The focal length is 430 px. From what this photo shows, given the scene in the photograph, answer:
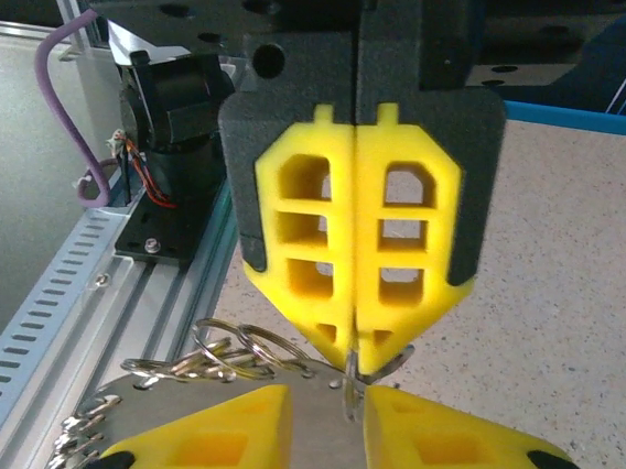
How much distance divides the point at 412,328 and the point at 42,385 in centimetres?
31.1

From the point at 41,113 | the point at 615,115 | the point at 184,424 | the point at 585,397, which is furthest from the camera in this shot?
the point at 615,115

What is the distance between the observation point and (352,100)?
8.0 centimetres

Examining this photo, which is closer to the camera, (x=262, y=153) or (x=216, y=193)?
(x=262, y=153)

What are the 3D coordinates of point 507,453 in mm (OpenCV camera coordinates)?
(29, 32, 62)

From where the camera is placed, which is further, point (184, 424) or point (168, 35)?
point (168, 35)

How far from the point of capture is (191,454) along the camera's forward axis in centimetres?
7.2

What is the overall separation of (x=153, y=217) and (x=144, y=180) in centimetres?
3.9

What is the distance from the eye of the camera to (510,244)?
1.433 ft

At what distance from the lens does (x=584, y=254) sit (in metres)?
0.43

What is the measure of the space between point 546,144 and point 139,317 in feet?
1.77

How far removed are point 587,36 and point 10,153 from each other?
553mm

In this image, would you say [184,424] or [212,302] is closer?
[184,424]

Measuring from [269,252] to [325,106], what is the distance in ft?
0.11

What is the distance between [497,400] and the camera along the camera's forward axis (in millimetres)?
319

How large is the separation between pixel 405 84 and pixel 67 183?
46.8 cm

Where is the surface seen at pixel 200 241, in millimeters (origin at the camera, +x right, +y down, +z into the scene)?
(-106, 7, 409)

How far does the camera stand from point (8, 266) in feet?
1.23

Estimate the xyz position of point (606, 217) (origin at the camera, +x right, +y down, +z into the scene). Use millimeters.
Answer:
(333, -19, 479)

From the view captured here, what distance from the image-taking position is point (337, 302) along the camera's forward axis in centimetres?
9.7

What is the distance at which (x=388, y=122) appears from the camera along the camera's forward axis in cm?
7.8

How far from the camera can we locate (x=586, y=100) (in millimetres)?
652

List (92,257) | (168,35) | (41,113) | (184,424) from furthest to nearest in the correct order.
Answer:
(41,113), (92,257), (168,35), (184,424)
